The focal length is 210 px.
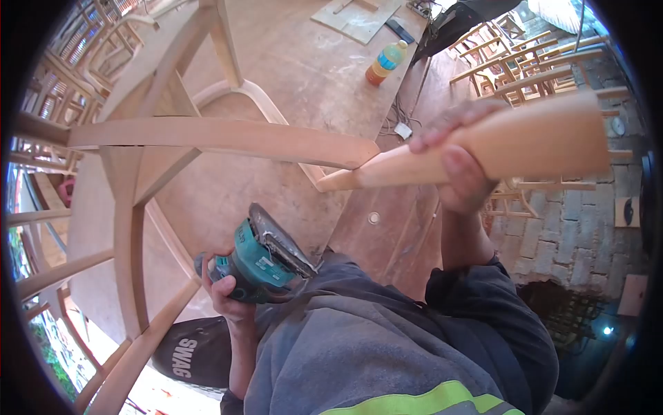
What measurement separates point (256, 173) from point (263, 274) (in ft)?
1.499

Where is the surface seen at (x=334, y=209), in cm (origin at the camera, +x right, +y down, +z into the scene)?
(0.4, 1.6, 71.3)

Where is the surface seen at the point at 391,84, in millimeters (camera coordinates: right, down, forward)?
(241, -489, 747)

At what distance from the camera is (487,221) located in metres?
1.932

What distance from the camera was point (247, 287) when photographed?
0.272 metres

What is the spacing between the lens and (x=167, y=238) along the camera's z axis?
0.533m

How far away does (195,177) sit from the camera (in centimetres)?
58.5

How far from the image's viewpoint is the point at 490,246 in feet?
0.907

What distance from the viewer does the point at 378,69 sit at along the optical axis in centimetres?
64.6

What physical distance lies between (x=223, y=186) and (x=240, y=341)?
48.5 centimetres

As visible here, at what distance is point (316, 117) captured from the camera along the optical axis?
695 mm

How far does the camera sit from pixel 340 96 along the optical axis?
0.714m

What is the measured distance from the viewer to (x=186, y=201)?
0.581 m

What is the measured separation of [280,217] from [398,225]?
1.166 metres

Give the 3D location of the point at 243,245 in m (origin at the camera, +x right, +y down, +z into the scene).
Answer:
(-0.116, 0.053, 0.257)
